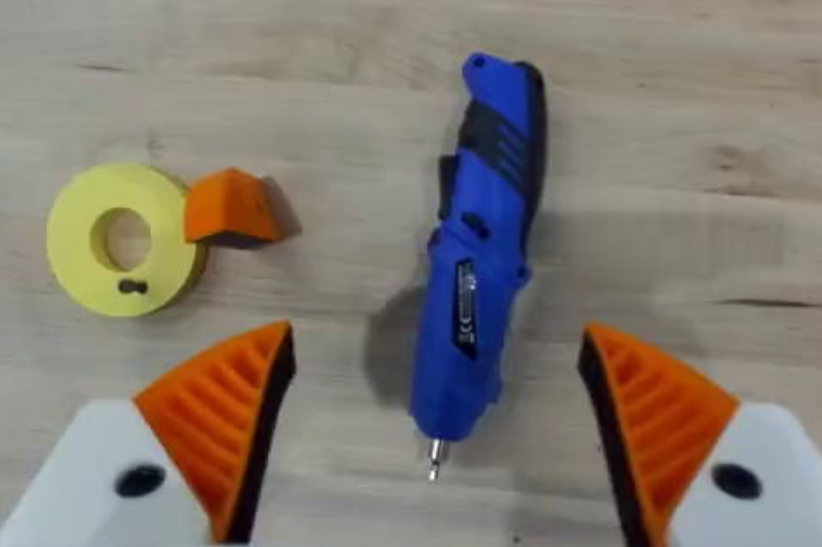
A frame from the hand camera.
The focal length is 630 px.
Operator: What's the screwdriver at [473, 260]'s width?
Robot: around 54 millimetres
Operator: Estimate the actual length of the screwdriver at [473, 260].
Robot: around 201 millimetres
